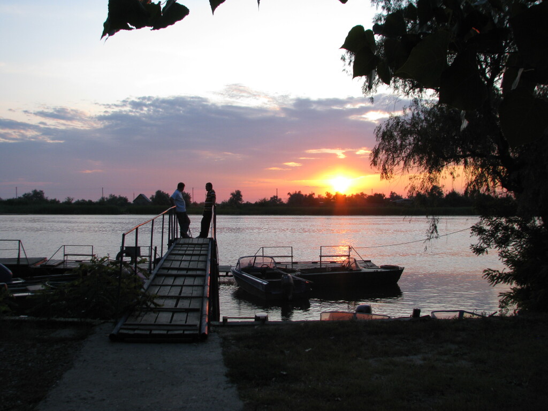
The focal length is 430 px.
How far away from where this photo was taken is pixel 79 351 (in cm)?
527

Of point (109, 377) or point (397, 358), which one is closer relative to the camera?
point (109, 377)

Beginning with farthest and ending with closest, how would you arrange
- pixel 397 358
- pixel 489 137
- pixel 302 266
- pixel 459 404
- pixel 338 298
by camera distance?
pixel 302 266
pixel 338 298
pixel 489 137
pixel 397 358
pixel 459 404

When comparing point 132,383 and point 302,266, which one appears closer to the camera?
point 132,383

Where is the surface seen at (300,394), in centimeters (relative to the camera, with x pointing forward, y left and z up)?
(414, -25, -180)

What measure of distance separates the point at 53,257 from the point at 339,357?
3312cm

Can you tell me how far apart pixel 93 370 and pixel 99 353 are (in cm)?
56

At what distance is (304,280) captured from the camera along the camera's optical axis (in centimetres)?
2248

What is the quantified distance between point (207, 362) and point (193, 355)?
0.30 meters

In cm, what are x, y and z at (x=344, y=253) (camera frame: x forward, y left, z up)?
(4072, -660, -454)

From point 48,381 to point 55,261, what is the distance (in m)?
20.4

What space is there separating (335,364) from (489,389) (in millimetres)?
1604

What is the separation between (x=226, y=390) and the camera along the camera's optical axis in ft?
13.8

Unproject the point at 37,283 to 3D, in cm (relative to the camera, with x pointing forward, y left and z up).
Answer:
(1322, 719, -239)

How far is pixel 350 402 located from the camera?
156 inches

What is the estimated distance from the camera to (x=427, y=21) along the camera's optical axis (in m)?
1.49

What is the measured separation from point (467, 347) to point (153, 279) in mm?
5708

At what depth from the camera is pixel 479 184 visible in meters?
12.4

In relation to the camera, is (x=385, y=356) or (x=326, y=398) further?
(x=385, y=356)

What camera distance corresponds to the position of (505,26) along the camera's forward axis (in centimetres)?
119

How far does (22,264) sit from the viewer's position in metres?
20.5

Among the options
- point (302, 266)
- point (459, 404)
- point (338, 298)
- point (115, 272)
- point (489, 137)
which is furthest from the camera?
point (302, 266)

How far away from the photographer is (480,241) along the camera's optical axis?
12.3 meters
